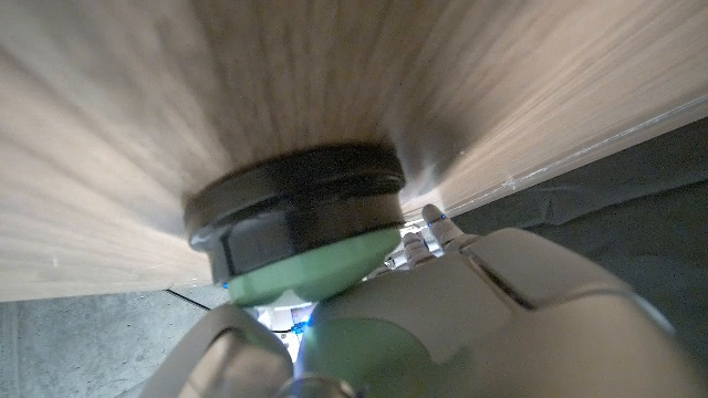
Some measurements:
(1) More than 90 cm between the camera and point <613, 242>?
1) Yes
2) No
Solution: 2) No
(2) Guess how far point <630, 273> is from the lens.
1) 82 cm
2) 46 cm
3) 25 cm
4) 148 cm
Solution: 2) 46 cm
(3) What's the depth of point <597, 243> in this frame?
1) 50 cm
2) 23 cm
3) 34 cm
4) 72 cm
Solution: 1) 50 cm
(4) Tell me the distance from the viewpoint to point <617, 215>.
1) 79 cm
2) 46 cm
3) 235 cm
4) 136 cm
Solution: 2) 46 cm
